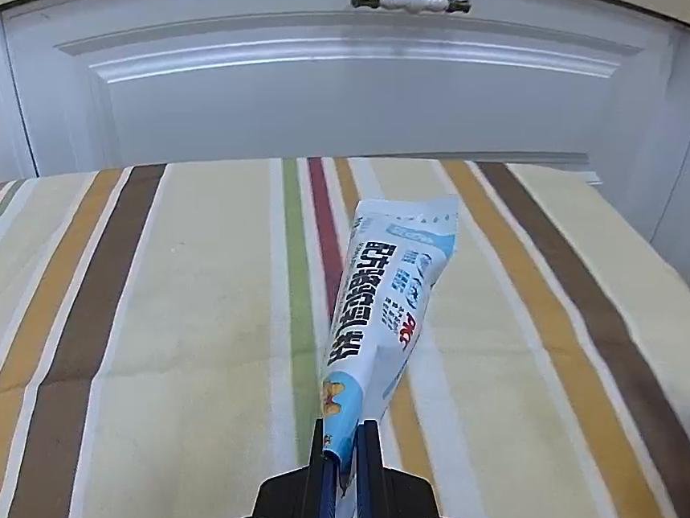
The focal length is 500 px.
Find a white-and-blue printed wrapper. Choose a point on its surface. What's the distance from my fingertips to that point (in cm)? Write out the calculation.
Where the fingertips would meet: at (347, 444), depth: about 13.1 cm
White-and-blue printed wrapper: at (402, 243), depth: about 16.3 cm
Forward = object depth - fingertip depth = 16.3 - 13.1 = 3.2 cm
Right of the fingertips: about 1.8 cm
Down from the fingertips: about -5.9 cm
Straight-line distance = sqrt(forward^2 + right^2 + down^2) = sqrt(3.2^2 + 1.8^2 + (-5.9)^2) = 6.9 cm
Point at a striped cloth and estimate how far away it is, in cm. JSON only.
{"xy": [5, 384], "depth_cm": 20.7}
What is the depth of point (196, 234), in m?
0.304
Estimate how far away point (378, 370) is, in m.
0.128
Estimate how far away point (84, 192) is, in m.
0.342
